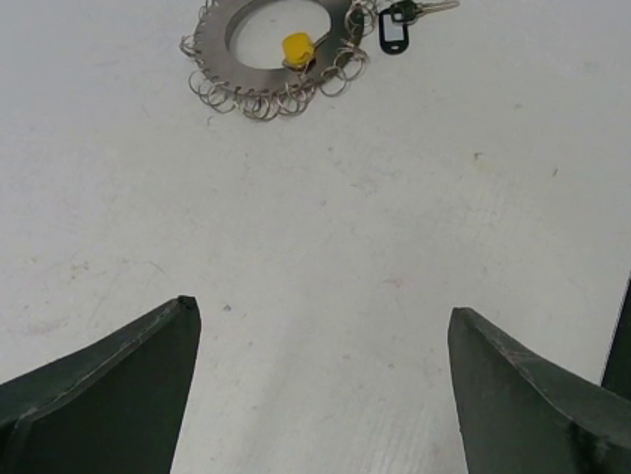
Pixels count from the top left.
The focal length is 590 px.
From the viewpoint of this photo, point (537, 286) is 13.0 in away.
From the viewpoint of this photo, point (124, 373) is 4.1 in away.
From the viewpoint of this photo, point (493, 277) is 13.3 in away.
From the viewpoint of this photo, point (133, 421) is 4.2 in away.
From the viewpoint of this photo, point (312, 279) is 14.7 in away.
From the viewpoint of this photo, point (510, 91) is 15.6 in away.
